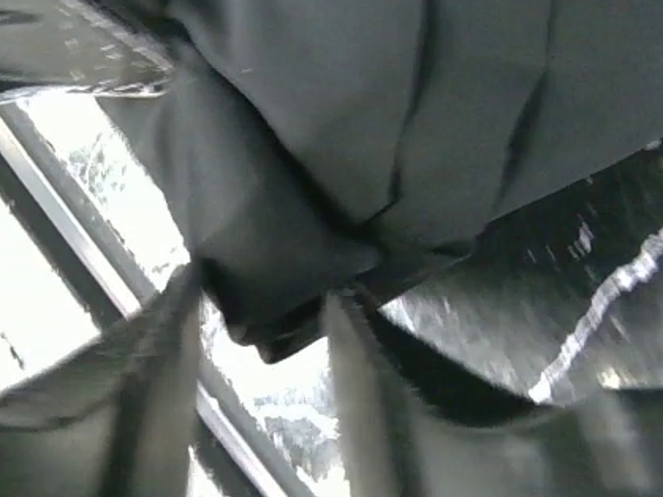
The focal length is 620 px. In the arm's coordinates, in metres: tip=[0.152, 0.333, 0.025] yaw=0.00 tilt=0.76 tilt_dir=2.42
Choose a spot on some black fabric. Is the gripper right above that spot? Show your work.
Black fabric: pixel (442, 13)
Where the gripper would land: (260, 282)
Offset right in the picture ≈ 0.035 m
Offset up in the picture ≈ 0.063 m
Picture right, in the arm's axes = (cos(yaw), sin(yaw)) = (cos(0.00), sin(0.00)) = (1.000, 0.000)
Picture up, in the arm's axes = (-sin(yaw), cos(yaw)) = (0.000, 1.000)
Move = offset right × picture right + offset up × picture up = 0.035 × (1.000, 0.000) + 0.063 × (0.000, 1.000) = (0.035, 0.063) m
Target = tip + move = (0.152, 0.333) + (0.035, 0.063) = (0.187, 0.396) m
Distance to move = √(0.035² + 0.063²) = 0.072 m
Lined up (within 0.02 m)? 0.072 ≥ 0.02, so no
